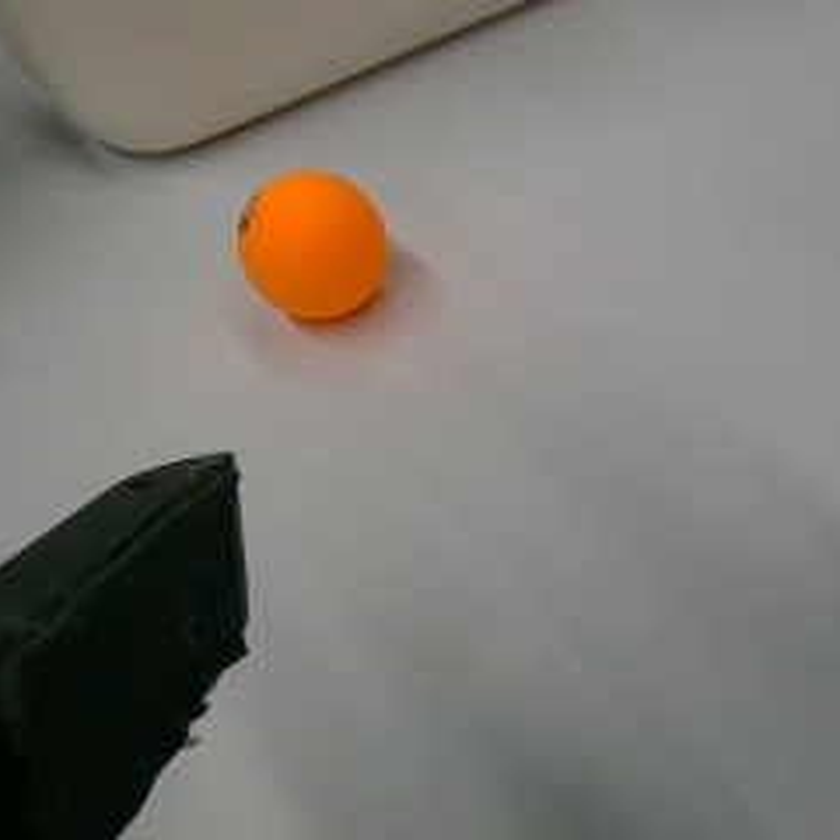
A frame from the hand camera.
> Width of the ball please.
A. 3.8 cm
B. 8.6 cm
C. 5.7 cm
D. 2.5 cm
A.
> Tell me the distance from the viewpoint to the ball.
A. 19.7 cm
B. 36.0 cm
A.
